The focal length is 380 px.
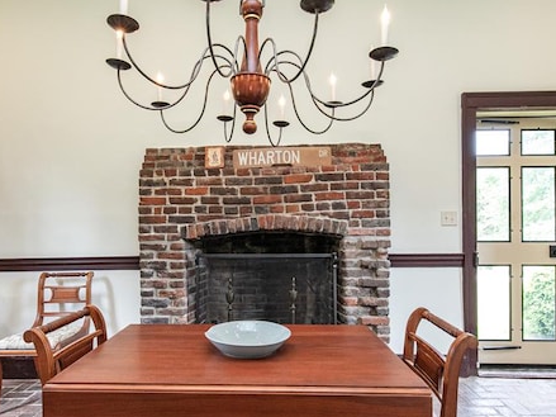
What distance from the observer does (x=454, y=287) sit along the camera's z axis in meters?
2.70

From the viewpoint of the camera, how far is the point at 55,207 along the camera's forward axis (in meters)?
2.65

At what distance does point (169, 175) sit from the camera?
2.55 metres

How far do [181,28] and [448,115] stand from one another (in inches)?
78.3

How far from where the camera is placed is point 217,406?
993 mm

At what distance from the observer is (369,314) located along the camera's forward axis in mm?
2524

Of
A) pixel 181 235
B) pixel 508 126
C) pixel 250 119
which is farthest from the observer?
pixel 508 126

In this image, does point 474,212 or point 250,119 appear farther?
point 474,212

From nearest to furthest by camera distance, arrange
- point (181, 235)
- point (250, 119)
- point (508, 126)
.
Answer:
point (250, 119)
point (181, 235)
point (508, 126)

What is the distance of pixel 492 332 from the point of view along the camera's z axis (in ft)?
9.62

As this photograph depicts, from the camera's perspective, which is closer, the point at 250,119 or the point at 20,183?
the point at 250,119

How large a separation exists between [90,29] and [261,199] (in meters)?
1.76

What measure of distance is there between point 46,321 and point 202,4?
8.38 ft

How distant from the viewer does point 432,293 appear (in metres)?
2.70

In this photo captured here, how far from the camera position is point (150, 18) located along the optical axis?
8.97 feet

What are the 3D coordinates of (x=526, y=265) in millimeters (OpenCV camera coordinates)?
(1849, 434, 2925)

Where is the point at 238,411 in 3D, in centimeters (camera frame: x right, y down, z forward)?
(-11, 55, 99)

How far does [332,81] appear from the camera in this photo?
174cm

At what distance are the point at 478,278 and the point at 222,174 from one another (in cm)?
205

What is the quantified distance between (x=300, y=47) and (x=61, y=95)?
5.77ft

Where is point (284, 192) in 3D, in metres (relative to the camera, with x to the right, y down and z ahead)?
(0.04, -0.11, 2.57)

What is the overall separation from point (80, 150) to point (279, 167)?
1.45 meters
